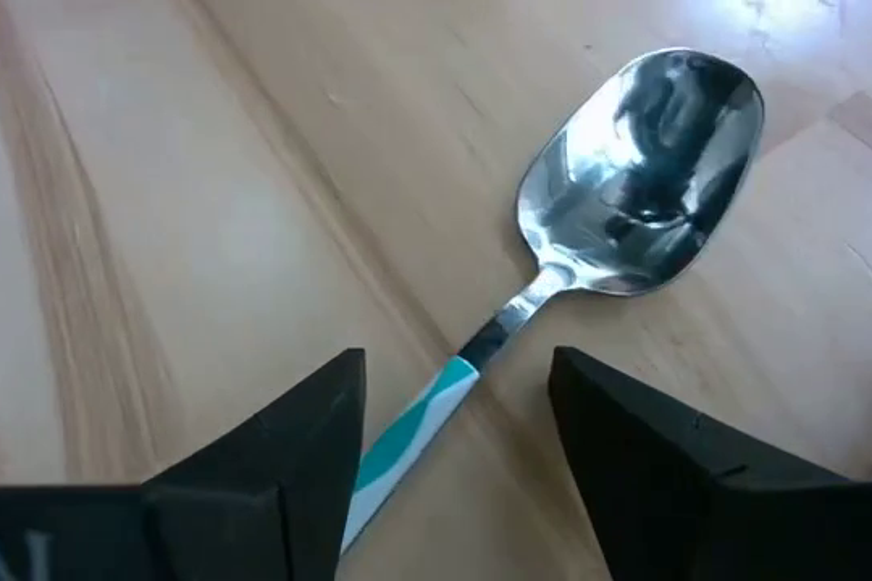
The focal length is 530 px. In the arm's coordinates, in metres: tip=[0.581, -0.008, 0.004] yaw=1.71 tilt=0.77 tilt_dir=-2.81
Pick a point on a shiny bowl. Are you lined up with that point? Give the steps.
Shiny bowl: at (643, 162)
Where the gripper would land, going straight down: (472, 375)
Gap right in the image ~ 0.036 m
Gap up in the image ~ 0.035 m
Image right, in the arm's axes = (cos(yaw), sin(yaw)) = (cos(1.71), sin(1.71)) = (-0.139, 0.990)
Image up, in the arm's axes = (-sin(yaw), cos(yaw)) = (-0.990, -0.139)
Move = gap right * image right + gap up * image up = 0.036 * (-0.139, 0.990) + 0.035 * (-0.990, -0.139) = (-0.040, 0.031) m
New position = tip + move = (0.581, -0.008) + (-0.040, 0.031) = (0.541, 0.023) m
Length of the move = sqrt((-0.040)**2 + 0.031**2) = 0.051 m
Lined up (within 0.02 m)? 0.051 >= 0.02, so no
